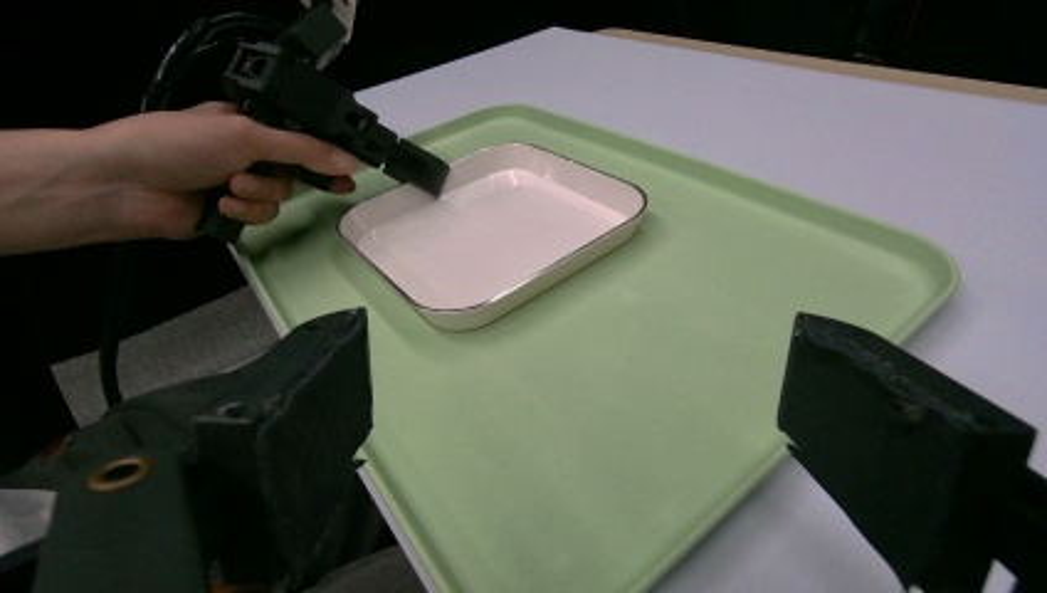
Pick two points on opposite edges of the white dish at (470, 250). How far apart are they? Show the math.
Actual size ≈ 14.9 cm
Edges: (389, 281), (603, 174)
Size in pixels = sqrt((603 - 389)^2 + (281 - 174)^2) = 239 px
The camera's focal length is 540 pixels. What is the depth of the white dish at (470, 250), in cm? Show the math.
Depth = focal length * actual size / size in pixels = 540 * 14.9 / 239 = 33.7 cm
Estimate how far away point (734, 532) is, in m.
0.175
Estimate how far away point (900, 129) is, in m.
0.375
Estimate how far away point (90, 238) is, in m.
0.284
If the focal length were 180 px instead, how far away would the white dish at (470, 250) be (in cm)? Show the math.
Depth = focal length * actual size / size in pixels = 180 * 14.9 / 239 = 11.2 cm
